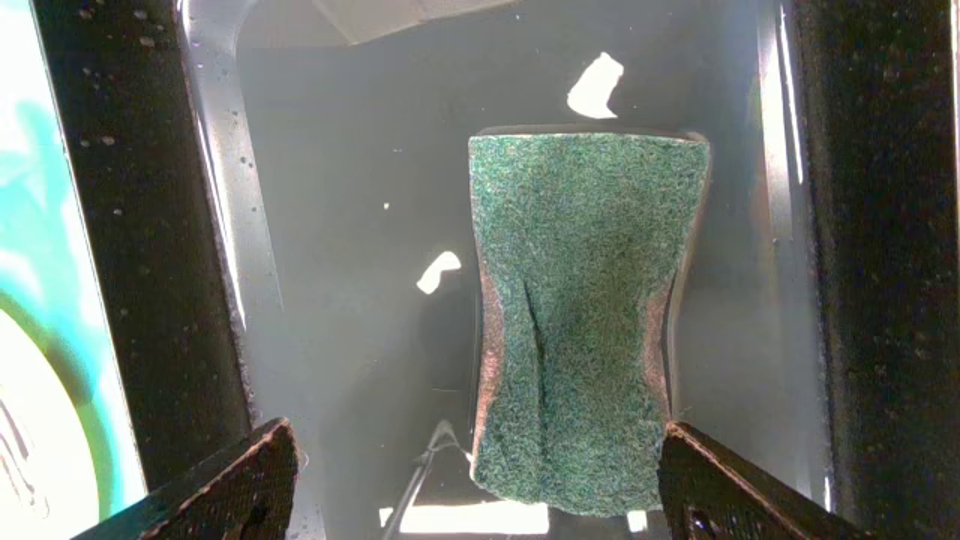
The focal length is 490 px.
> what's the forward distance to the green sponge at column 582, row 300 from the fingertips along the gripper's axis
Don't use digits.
three centimetres
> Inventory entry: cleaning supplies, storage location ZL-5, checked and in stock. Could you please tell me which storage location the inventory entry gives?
The storage location given is ZL-5.
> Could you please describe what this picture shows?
A sponge with a green scouring surface and pinkish sides lies in a shiny grey tray, with a turquoise, green and white item partly visible at the left.
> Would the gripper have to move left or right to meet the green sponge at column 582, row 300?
right
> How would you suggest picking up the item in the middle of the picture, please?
Squeeze gently across its narrow waist.
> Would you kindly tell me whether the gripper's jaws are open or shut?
The gripper's jaws are open.
